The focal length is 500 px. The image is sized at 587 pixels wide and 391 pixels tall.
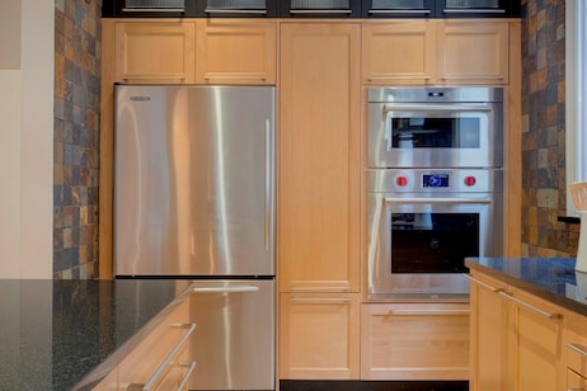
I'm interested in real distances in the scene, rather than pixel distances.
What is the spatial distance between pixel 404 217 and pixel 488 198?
518 millimetres

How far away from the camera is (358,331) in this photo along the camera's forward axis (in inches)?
116

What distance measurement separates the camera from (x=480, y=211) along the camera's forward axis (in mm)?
2937

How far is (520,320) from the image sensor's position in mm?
1624

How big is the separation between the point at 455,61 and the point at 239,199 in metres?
1.54

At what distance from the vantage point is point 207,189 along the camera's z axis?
2936 mm

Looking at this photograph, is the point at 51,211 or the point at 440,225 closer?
the point at 51,211

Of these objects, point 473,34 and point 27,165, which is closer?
point 27,165

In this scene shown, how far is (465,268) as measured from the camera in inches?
117

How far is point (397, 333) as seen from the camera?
2946 mm

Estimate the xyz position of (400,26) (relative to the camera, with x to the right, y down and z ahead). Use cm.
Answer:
(65, -102, 299)

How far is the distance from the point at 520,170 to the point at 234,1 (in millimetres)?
1998

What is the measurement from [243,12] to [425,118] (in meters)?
1.26

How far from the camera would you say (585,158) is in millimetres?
2277

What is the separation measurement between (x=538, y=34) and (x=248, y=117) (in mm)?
1702

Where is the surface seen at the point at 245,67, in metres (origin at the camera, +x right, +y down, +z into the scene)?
(-0.28, -0.76, 3.03)

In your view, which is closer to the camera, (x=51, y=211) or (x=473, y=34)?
(x=51, y=211)

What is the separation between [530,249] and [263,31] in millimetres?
2025

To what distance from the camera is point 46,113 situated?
2473 millimetres

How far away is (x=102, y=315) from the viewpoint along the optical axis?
1.23 meters

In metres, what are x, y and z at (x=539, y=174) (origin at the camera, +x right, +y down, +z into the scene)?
(1.37, -0.12, 2.70)
